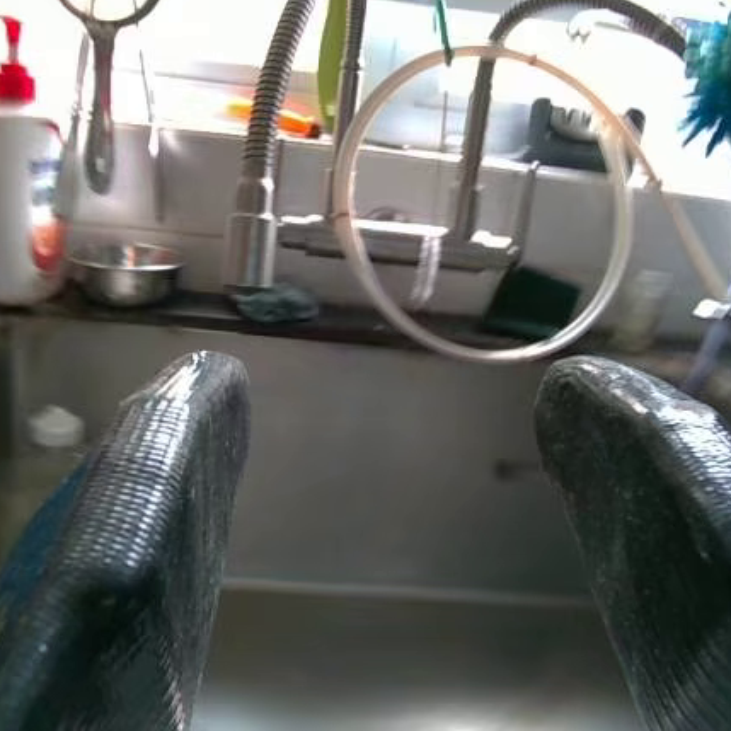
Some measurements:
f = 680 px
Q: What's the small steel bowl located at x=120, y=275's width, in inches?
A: 3.0 inches.
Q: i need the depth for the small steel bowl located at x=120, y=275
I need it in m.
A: 0.495 meters.
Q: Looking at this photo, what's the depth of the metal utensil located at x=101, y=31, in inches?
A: 19.5 inches.
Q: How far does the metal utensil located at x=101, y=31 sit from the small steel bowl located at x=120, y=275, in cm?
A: 18.0 centimeters.
